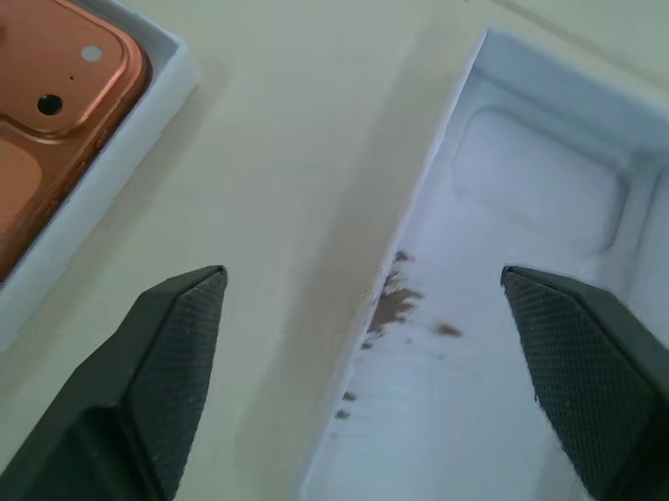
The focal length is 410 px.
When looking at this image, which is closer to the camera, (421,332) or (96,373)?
(96,373)

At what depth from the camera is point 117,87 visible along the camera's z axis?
13.6 centimetres

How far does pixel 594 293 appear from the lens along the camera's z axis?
7.5 centimetres

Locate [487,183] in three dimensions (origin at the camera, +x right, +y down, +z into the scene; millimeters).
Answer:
(69, -29, 179)

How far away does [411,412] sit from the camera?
0.505ft

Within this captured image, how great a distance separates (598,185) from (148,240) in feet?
0.643

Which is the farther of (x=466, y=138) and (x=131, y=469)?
(x=466, y=138)

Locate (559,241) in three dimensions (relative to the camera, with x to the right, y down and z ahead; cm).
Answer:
(10.0, -0.4, 17.8)

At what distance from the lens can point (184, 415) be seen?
0.242 feet

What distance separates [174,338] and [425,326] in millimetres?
112

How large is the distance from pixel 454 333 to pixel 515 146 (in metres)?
0.090

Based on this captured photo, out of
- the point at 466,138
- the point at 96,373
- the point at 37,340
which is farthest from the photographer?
the point at 466,138

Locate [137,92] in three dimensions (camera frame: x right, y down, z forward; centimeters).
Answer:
(-6.6, -5.4, 14.0)

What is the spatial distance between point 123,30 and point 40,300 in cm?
10.0

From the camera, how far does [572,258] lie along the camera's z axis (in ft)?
0.583

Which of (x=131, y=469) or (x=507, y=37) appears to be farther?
(x=507, y=37)

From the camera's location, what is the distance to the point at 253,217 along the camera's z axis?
0.162 meters

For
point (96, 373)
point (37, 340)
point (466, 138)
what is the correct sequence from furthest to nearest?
point (466, 138) > point (37, 340) > point (96, 373)

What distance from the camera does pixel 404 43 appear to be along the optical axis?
0.620 ft

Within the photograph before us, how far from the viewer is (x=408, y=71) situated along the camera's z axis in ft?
0.610

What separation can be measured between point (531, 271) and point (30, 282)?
0.487ft

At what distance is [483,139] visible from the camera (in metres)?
0.184

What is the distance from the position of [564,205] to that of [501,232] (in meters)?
0.036
